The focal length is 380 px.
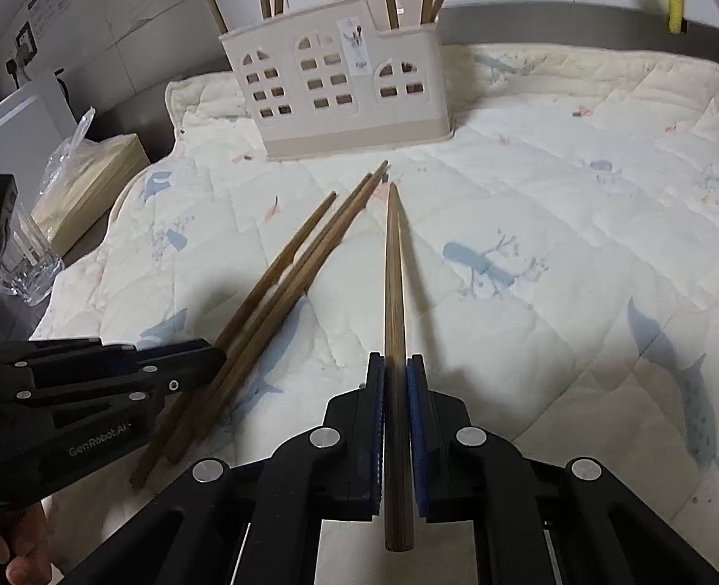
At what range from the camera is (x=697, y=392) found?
11.0 centimetres

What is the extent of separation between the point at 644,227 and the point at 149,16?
65.5 cm

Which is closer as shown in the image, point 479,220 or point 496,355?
point 496,355

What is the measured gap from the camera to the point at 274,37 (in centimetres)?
26.0

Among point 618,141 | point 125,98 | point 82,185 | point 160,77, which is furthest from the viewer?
point 125,98

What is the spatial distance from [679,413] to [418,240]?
6.83 inches

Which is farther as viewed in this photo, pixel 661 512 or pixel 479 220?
pixel 479 220

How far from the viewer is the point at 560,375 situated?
0.142 metres

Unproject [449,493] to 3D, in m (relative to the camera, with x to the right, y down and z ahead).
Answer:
(0.017, 0.040, 0.066)

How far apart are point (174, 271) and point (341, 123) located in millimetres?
193

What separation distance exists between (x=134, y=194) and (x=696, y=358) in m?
0.538

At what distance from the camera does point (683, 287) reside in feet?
0.479

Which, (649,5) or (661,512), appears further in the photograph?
(649,5)

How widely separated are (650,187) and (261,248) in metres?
0.289

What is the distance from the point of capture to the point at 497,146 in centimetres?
28.4

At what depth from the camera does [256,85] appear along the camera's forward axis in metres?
0.306

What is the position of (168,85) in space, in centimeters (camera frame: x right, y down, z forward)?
(-27.9, -28.6, 42.4)

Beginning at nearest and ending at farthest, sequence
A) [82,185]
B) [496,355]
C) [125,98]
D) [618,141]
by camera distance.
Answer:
[496,355], [618,141], [82,185], [125,98]

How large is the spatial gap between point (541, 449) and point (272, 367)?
0.132m

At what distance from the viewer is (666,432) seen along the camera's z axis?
0.107 m

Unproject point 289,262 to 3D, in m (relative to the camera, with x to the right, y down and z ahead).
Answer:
(-0.045, -0.019, 0.242)

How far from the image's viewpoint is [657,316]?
0.142 metres

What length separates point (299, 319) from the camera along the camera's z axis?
205mm
